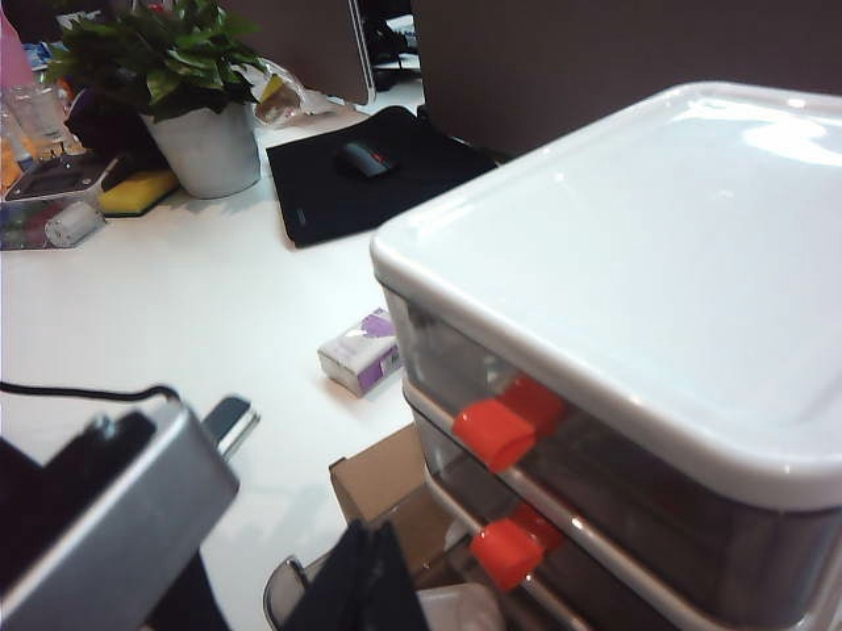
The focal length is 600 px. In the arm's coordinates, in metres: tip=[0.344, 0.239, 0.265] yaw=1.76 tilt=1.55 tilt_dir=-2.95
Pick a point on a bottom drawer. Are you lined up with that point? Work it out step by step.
Bottom drawer: at (583, 594)
Spot straight below the gripper: (372, 546)
Error right in the image ≈ 0.043 m
Error up in the image ≈ 0.040 m, ignoring height (the point only appears below the landing spot because of the viewpoint)
Image right, in the arm's axes = (cos(yaw), sin(yaw)) = (cos(1.76), sin(1.76)) = (-0.188, 0.982)
Image up, in the arm's axes = (-sin(yaw), cos(yaw)) = (-0.982, -0.188)
Move = error right × image right + error up × image up = 0.043 × (-0.188, 0.982) + 0.040 × (-0.982, -0.188) = (-0.047, 0.035) m
Target = tip + move = (0.344, 0.239) + (-0.047, 0.035) = (0.297, 0.274) m
Length of the move = √((-0.047)² + 0.035²) = 0.059 m
Lined up (within 0.02 m)? 0.059 ≥ 0.02, so no
